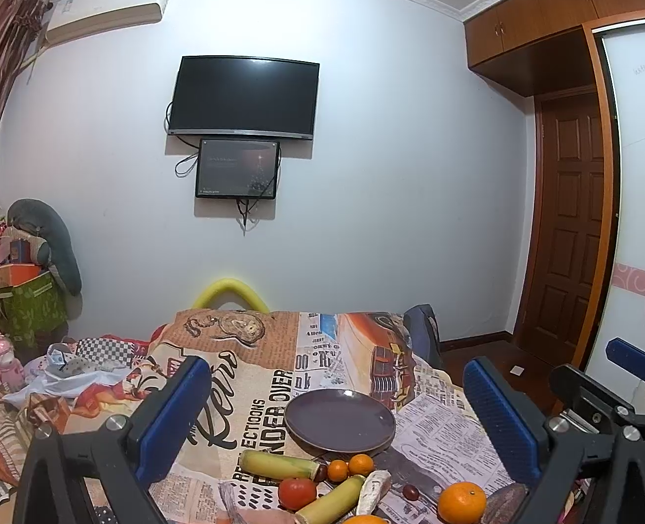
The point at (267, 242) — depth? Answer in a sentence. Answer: From where the picture was taken, the point at (267, 242) is about 60.8 inches away.
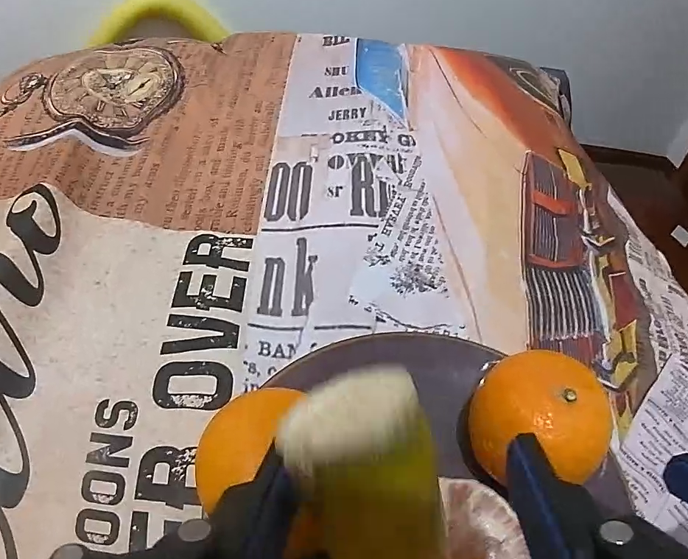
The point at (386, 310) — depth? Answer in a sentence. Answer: From where the picture was taken, the point at (386, 310) is about 10.1 inches away.
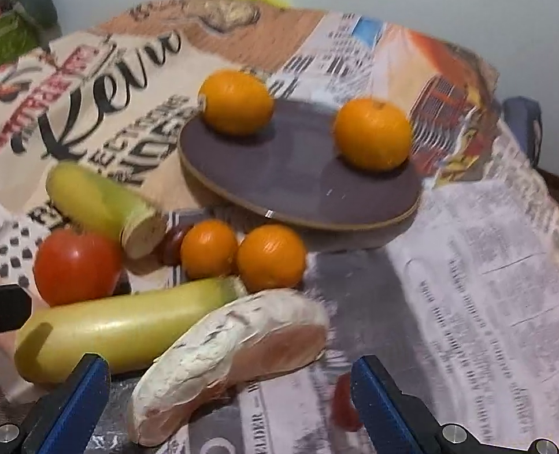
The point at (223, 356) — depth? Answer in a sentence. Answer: From where the picture was taken, the point at (223, 356) is about 4.9 inches away.
